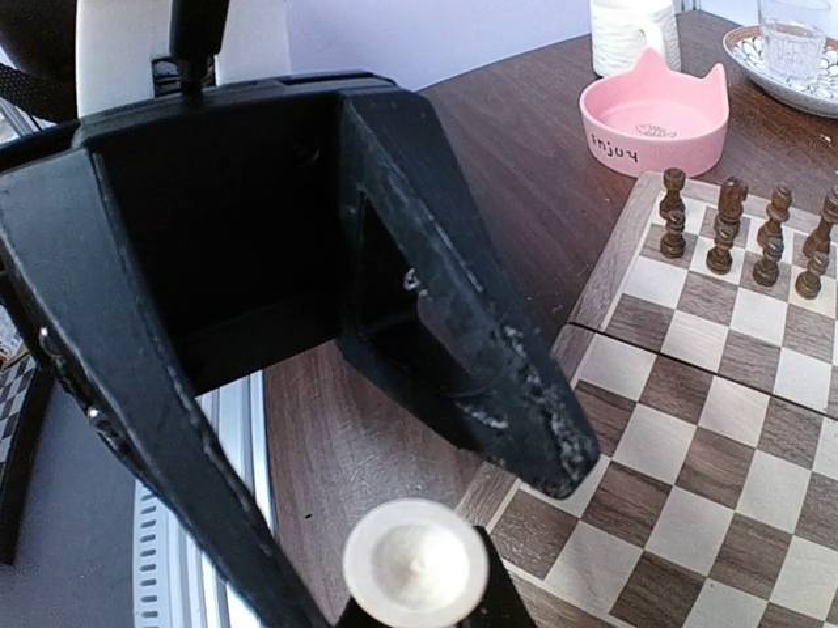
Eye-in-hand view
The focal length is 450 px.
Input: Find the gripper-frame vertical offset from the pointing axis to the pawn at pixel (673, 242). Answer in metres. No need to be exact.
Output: For the arm to point straight at the pawn at pixel (673, 242), its up/down shift in the gripper frame is 0.03 metres up.
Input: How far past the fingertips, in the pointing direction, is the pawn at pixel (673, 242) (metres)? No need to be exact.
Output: Projected onto the approach axis, the distance from the fingertips to the pawn at pixel (673, 242) comes to 0.15 metres.
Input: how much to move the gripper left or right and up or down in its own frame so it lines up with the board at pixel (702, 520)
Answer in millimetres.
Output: The sideways and vertical offset from the gripper's axis to the board at pixel (702, 520) is 112 millimetres to the right and 49 millimetres down.
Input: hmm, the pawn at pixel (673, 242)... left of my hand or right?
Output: From the hand's current position, the pawn at pixel (673, 242) is to the right.
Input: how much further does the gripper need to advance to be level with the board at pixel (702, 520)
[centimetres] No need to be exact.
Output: The forward offset of the board at pixel (702, 520) from the gripper's fingertips along the tool axis is 3 centimetres.
